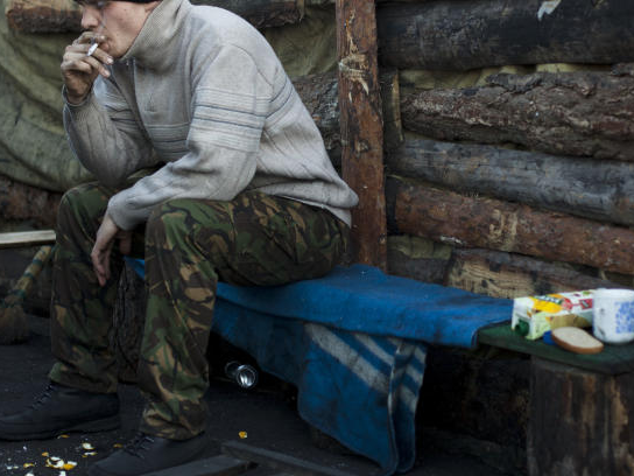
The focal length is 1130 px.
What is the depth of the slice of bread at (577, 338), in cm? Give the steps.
Edge pixels: (551, 333), (603, 346)
Physical span ≈ 13.8 cm
Span in the image = √((603 - 551)² + (346 - 333)²) = 54 px
Depth = focal length · physical span / span in the image = 1130 · 13.8 / 54 = 288.8 cm
